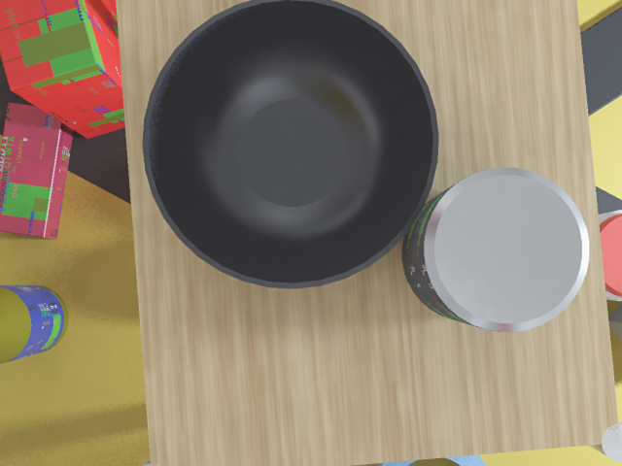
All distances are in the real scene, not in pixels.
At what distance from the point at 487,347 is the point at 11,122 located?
494mm

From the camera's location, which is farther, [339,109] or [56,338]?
[56,338]

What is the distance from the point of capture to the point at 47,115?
82.6 cm

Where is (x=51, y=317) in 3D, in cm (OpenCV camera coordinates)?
(-22.0, 7.2, 80.3)

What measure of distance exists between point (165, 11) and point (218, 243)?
140mm

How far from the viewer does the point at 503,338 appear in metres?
0.527

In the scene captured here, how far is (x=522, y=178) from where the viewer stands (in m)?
0.421

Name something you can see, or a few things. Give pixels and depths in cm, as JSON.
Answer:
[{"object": "bowl", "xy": [291, 142], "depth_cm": 52.8}, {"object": "can", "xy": [498, 250], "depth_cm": 42.0}]

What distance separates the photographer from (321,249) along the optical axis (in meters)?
0.509

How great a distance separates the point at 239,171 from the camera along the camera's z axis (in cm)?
52.7

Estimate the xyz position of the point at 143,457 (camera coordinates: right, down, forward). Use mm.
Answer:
(-151, 203, 854)

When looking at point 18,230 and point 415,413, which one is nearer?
point 415,413

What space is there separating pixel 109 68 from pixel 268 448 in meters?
0.319

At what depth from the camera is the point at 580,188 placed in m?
0.531

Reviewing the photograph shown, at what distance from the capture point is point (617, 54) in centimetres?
86.4

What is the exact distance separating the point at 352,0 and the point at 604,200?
1.387ft

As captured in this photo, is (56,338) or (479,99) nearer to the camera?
(479,99)

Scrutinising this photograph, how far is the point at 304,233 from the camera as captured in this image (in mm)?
520
